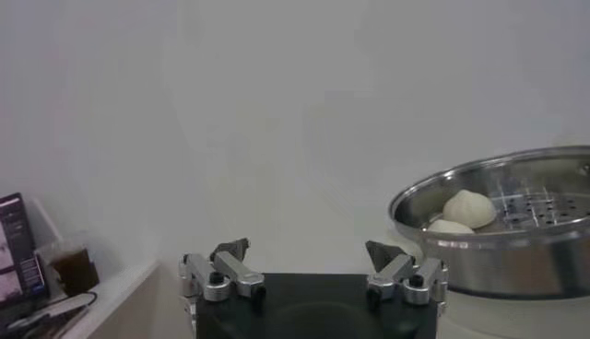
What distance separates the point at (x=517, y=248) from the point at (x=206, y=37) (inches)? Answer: The distance from the point at (x=517, y=248) to the point at (x=206, y=37) is 25.5 in.
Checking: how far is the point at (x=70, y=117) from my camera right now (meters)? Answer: The point at (x=70, y=117) lies at roughly 0.673 m from the camera.
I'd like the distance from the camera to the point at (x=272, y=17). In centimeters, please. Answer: In this image, the depth of the point at (x=272, y=17) is roughly 63.7 cm.
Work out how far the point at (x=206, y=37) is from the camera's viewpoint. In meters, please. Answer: From where the picture was taken, the point at (x=206, y=37) is about 0.646 m away.
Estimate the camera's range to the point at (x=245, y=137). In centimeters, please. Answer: Along the camera's viewing axis, the point at (x=245, y=137) is 67.4 cm out.
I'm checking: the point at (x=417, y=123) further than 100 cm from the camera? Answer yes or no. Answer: No
